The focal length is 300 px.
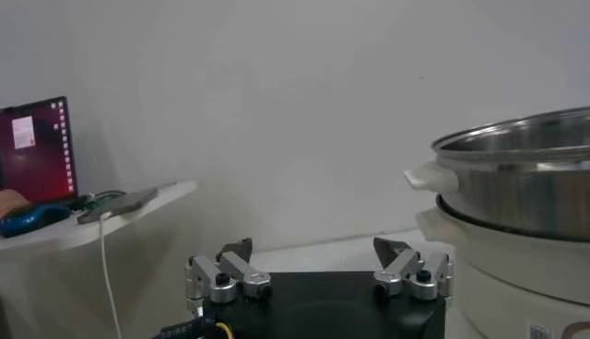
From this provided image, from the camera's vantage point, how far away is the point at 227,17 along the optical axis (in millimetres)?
668

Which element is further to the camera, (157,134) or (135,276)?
(135,276)

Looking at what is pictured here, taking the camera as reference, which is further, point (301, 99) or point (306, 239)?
point (306, 239)

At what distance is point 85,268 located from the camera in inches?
33.80

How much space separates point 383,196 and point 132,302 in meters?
0.748

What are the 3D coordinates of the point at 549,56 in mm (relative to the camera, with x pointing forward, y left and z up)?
(578, -486, 223)

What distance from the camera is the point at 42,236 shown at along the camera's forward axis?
39.0cm

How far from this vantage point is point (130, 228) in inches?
31.67

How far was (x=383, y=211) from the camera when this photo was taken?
68.9cm

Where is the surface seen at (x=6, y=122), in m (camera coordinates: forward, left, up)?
(0.719, 0.697, 0.118)

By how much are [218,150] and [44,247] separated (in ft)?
1.346

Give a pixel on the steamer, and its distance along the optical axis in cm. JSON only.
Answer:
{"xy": [516, 185], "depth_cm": 24.6}

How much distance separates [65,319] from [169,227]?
1.586ft

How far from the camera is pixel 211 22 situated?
67.6cm

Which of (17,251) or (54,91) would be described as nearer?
(17,251)

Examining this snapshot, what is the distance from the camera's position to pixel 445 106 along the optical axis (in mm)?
627

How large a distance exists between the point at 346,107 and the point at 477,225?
0.426 metres

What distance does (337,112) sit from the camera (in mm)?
665
